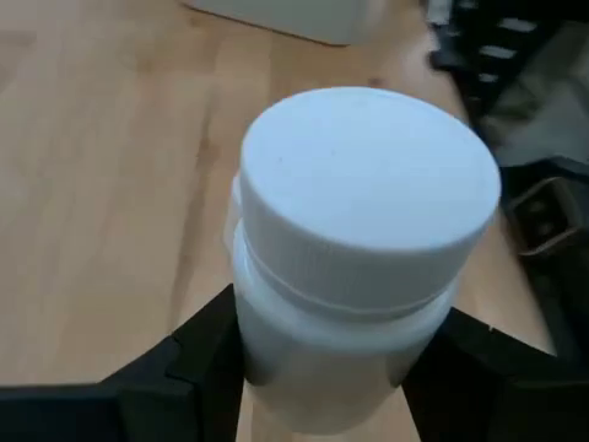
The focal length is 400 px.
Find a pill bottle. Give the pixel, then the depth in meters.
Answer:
(352, 246), 0.048 meters

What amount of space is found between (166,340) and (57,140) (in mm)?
231

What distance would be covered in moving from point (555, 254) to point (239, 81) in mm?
261

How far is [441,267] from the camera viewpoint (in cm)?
5.2

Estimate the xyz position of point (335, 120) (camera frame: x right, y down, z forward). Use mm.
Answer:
(6, -15, 62)

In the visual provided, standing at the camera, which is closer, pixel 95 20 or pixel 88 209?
pixel 88 209

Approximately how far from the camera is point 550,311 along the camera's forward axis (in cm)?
26.4

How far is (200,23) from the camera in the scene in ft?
1.18

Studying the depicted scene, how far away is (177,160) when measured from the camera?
10.38 inches

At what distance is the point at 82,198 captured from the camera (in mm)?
230

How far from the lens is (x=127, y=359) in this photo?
18.7cm

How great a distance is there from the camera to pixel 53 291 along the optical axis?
19.6 cm

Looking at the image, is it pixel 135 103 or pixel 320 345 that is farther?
pixel 135 103

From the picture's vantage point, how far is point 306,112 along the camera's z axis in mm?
63

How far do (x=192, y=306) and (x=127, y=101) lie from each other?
0.17 metres

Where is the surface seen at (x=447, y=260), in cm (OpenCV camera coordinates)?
(1.9, 0.5, 5.1)

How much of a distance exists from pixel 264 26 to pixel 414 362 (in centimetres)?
36.7
